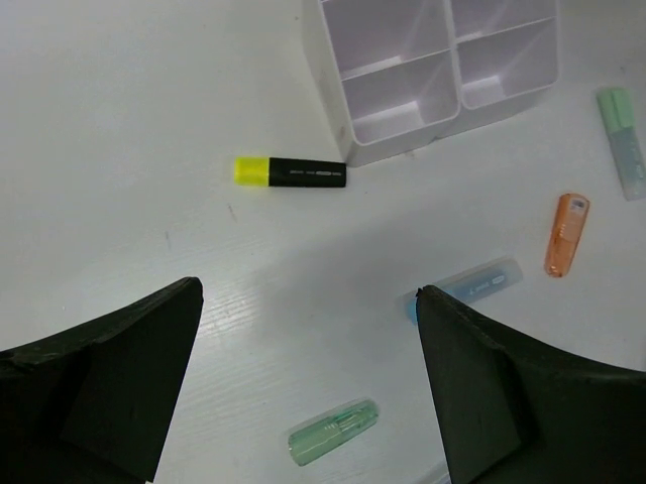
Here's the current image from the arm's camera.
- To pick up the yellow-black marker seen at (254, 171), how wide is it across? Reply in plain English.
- Somewhere near 2.4 cm.
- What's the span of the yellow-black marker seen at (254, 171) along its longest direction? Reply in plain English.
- About 10.4 cm, I think.
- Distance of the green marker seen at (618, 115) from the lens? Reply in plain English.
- About 39.9 cm from the camera.
